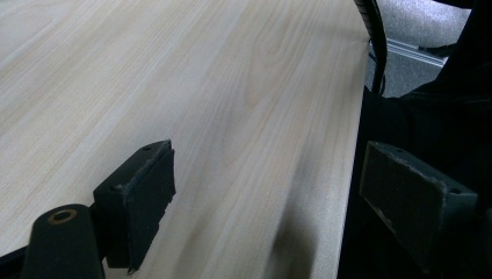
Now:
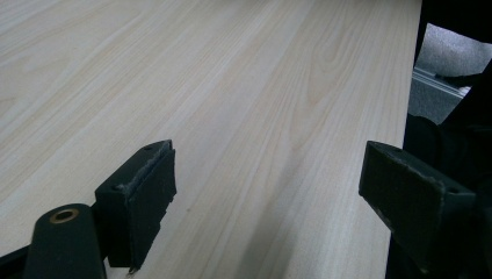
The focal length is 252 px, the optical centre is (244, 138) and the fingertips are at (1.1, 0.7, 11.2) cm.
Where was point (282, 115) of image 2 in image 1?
[215, 124]
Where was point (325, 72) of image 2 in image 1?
[267, 67]
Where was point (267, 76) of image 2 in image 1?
[199, 79]
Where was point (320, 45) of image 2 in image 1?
[262, 37]
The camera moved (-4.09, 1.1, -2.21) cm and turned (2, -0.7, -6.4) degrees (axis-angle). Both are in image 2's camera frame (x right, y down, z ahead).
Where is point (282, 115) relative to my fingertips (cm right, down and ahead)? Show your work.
In image 1: (215, 124)
Lens distortion: small
With the camera's turn undone = (215, 124) rotated by (-2, 0.7, 6.4) degrees = (219, 130)
Shift in x = 219 - 282 = -63 px
Pixels from centre = 219 - 244 = -25 px
Depth = (focal length × move right - pixels from centre × move ahead) / shift = (252 × (-4.09) - (-25) × (-2.21)) / (-63) = (-1030.68 - 55.25) / (-63) = -1085.93 / (-63) = 17.2 cm
Right of the camera = (x - centre x) × depth / focal length = (282 - 244) × 17.2 / 252 = 2.6 cm
Down from the camera = (y - centre y) × depth / focal length = (115 - 138) × 17.2 / 252 = -1.6 cm
From the fingertips = (right, down, depth) - fingertips = (2.6, -1.6, 17.2) - (1.1, 0.7, 11.2) = (1.5, -2.3, 6.0) cm
Between the fingers? no
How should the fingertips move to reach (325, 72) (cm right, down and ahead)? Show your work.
In image 1: (267, 67)
Lens distortion: small
With the camera's turn undone = (267, 67) rotated by (-2, 0.7, 6.4) degrees = (277, 79)
Shift in x = 277 - 325 = -48 px
Pixels from centre = 277 - 244 = 33 px
Depth = (focal length × move right - pixels from centre × move ahead) / shift = (252 × (-4.09) - 33 × (-2.21)) / (-48) = (-1030.68 - (-72.93)) / (-48) = -957.75 / (-48) = 20.0 cm
Right of the camera = (x - centre x) × depth / focal length = (325 - 244) × 20.0 / 252 = 6.4 cm
Down from the camera = (y - centre y) × depth / focal length = (72 - 138) × 20.0 / 252 = -5.2 cm
From the fingertips = (right, down, depth) - fingertips = (6.4, -5.2, 20.0) - (1.1, 0.7, 11.2) = (5.3, -5.9, 8.8) cm
Between the fingers? no
